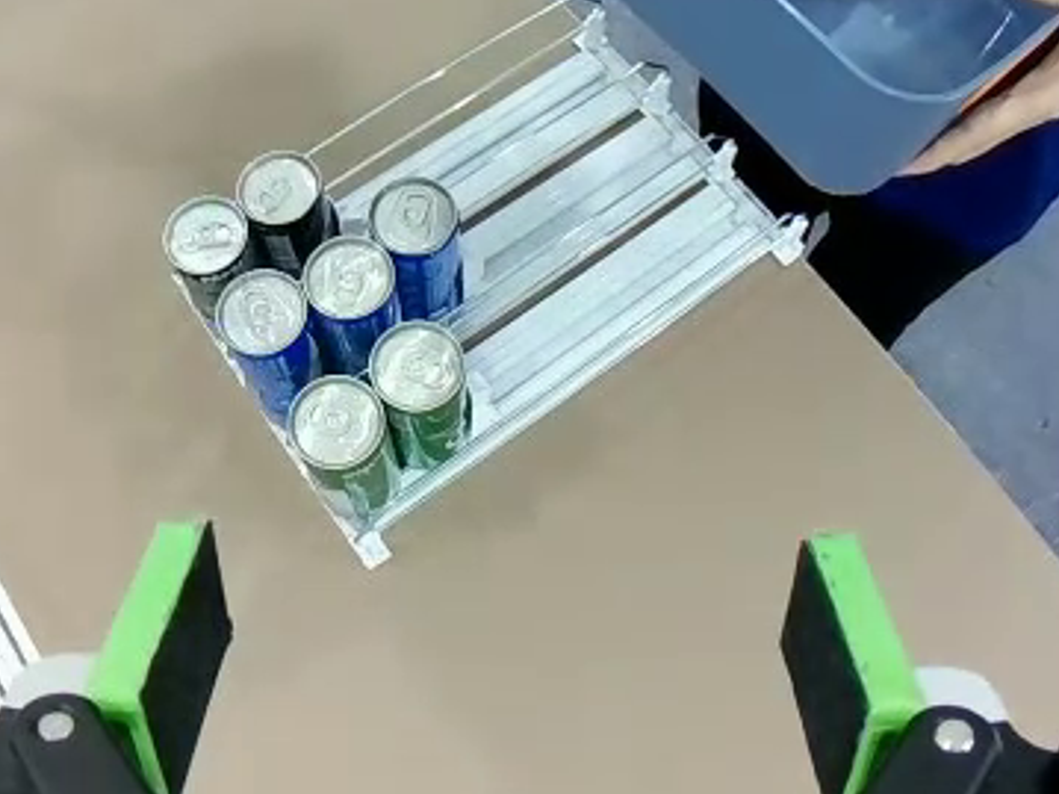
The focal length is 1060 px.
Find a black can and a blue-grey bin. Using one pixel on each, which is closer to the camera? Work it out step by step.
Black can: pixel (290, 211), depth ≈ 62.6 cm
Blue-grey bin: pixel (848, 78), depth ≈ 44.3 cm
Comparison: 44.3 < 62.6
Closer: blue-grey bin
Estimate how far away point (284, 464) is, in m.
0.686
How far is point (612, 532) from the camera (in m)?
0.667
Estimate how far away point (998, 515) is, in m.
0.668
